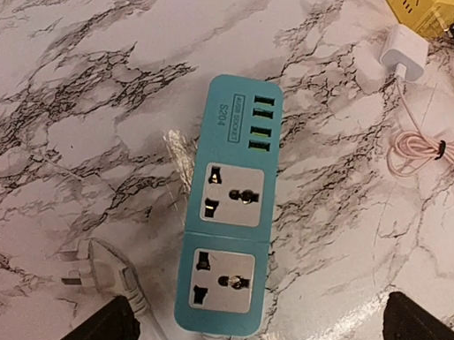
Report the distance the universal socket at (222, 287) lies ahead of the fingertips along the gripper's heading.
4.8 centimetres
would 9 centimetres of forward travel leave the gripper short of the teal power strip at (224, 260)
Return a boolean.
false
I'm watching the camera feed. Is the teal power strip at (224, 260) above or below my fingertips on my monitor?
above
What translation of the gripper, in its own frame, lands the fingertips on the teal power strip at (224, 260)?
left 1.9 centimetres, down 2.8 centimetres, forward 5.8 centimetres
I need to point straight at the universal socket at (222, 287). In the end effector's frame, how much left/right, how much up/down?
left 2.0 centimetres, down 4.0 centimetres
